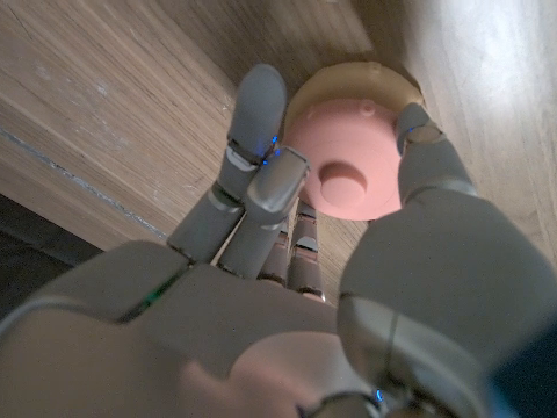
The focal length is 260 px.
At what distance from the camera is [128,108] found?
0.233m

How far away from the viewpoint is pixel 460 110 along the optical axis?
14.4 cm

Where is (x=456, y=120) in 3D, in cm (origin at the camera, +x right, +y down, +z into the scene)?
(10.6, -4.8, 14.8)

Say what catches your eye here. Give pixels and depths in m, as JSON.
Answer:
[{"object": "tan disc", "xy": [367, 79], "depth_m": 0.132}, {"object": "red disc", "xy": [352, 157], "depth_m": 0.131}]

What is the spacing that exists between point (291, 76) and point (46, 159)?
0.349 metres

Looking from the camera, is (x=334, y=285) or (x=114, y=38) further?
(x=334, y=285)

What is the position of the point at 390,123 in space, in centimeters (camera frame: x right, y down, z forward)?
(5.3, -3.7, 12.1)

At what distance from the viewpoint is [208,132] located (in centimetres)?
22.2

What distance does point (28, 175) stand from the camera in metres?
0.401

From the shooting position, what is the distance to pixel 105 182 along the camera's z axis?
34.6cm

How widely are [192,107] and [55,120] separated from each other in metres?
0.171

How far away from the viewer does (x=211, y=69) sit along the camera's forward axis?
0.178m

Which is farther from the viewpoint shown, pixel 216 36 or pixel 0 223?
pixel 0 223

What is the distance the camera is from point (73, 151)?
31.1 cm

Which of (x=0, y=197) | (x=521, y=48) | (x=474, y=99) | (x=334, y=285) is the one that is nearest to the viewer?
(x=521, y=48)

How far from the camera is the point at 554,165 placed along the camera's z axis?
148 millimetres

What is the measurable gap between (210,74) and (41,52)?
0.475 feet
